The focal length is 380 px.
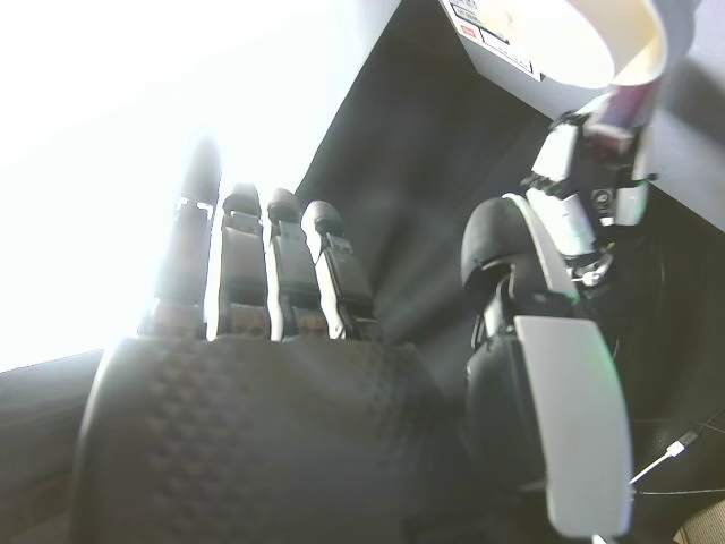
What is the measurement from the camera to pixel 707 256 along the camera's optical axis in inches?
22.91

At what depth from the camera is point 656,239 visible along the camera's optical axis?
60.3 cm

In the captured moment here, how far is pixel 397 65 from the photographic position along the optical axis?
864 millimetres

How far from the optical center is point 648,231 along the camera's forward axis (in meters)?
0.606

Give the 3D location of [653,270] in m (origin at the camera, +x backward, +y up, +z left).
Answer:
(-0.611, 0.047, -0.459)

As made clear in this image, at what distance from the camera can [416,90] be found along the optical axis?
2.848ft

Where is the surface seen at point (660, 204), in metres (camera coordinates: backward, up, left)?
(-0.596, 0.153, -0.463)

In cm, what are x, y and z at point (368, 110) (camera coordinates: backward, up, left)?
(-90.6, 45.5, 1.3)

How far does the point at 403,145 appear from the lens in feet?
2.973

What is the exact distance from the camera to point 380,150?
922 mm

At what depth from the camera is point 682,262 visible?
0.595 m

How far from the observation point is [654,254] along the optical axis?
60.7 centimetres
